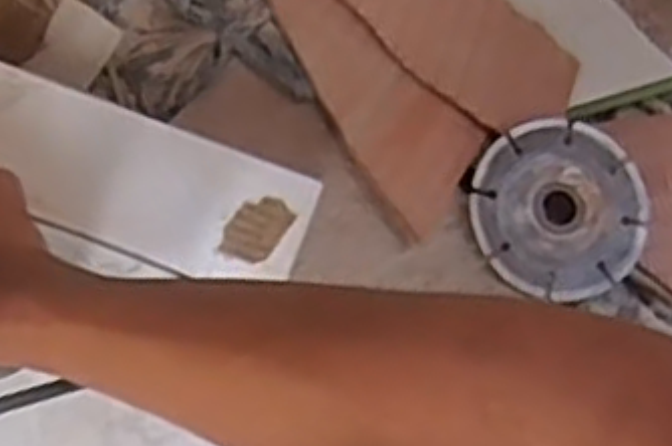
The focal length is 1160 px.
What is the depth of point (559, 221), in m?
0.631
